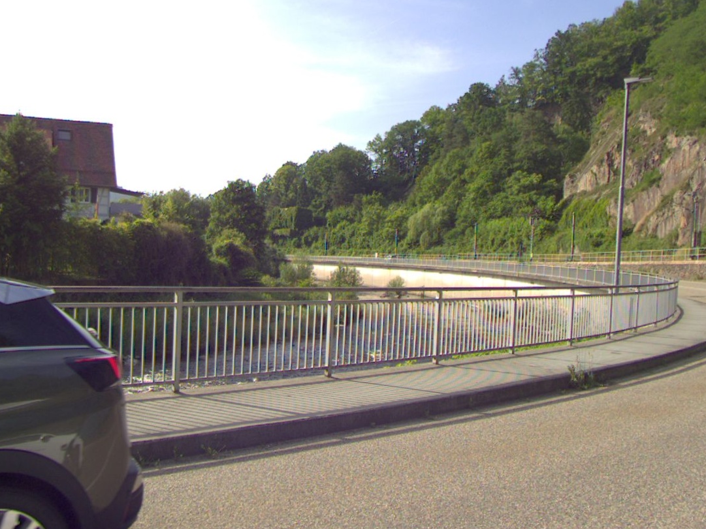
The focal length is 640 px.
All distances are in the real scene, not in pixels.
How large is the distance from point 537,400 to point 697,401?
6.48ft

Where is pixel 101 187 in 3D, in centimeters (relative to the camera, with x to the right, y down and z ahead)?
(-2269, -671, 5536)

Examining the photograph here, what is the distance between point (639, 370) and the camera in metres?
12.2

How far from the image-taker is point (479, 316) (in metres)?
11.7

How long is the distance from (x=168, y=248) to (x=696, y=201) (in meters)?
63.2

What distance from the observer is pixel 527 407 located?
8422 mm

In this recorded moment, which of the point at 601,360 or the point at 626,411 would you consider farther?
the point at 601,360

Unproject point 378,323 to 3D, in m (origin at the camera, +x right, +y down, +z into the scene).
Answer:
(0.33, 0.85, 9.72)

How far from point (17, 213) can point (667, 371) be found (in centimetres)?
3765

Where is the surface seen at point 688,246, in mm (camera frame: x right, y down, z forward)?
(35586, -1879, 76450)

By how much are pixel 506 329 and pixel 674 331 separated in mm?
7600

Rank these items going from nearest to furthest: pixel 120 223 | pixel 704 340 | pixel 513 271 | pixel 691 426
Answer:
1. pixel 691 426
2. pixel 704 340
3. pixel 120 223
4. pixel 513 271

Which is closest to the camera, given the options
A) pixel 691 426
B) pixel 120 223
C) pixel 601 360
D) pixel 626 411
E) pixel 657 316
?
pixel 691 426

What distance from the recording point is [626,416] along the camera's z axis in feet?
26.6

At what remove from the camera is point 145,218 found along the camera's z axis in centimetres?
4719

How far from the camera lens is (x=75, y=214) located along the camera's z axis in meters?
45.5

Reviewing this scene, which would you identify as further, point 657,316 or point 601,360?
point 657,316

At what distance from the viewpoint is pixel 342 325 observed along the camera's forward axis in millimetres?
9187

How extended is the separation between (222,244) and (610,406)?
5780 cm

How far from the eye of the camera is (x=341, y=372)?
29.8 feet

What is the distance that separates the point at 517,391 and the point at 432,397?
1883 mm

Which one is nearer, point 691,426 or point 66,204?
point 691,426

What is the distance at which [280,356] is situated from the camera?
838cm
